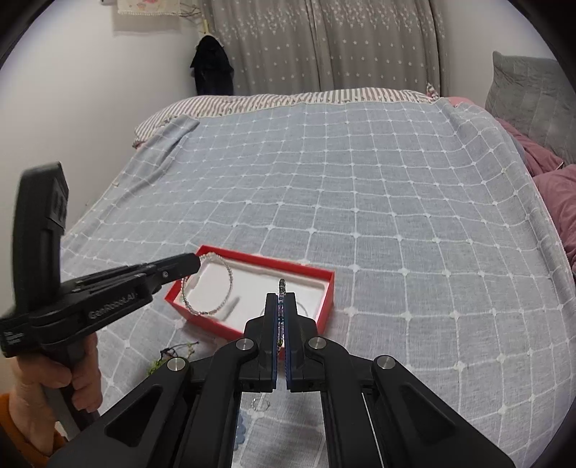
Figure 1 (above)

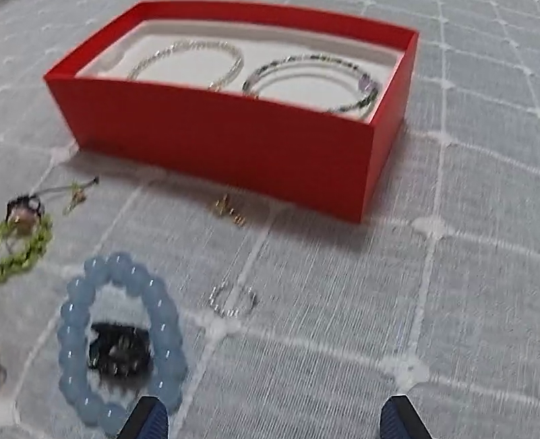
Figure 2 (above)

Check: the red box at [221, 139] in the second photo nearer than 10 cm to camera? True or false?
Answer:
False.
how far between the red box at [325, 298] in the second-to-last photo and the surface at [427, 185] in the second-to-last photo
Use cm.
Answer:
About 42.9 cm.
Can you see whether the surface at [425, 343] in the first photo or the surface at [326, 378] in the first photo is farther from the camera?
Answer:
The surface at [425, 343] in the first photo.
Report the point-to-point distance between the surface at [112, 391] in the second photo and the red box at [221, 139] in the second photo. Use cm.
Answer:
About 11.7 cm.
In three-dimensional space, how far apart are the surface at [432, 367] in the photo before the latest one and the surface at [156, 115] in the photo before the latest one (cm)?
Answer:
About 133.6 cm.
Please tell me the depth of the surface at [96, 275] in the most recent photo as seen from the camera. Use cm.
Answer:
About 17.4 cm.
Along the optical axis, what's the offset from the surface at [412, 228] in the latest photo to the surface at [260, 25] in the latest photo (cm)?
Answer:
About 4.7 cm.
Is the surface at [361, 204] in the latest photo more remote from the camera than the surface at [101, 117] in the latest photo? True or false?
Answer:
False.
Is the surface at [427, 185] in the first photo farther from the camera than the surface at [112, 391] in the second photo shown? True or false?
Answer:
True.
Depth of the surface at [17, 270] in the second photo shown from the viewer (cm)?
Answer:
About 18.0 cm.
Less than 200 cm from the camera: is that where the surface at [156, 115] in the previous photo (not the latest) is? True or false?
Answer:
True.
